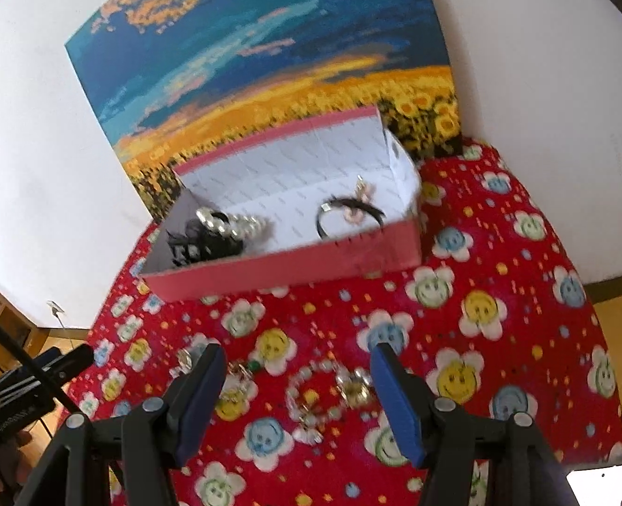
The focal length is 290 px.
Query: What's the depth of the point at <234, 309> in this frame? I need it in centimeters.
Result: That's 25.2 centimeters.
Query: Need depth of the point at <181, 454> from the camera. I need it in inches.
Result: The camera is 2.2 inches from the point at <181, 454>.
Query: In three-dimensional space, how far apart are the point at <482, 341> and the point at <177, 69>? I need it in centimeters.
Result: Looks like 42.6 centimeters.
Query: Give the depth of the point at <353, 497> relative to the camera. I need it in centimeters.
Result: 11.8 centimeters or so.
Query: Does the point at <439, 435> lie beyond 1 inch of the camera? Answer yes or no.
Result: Yes.
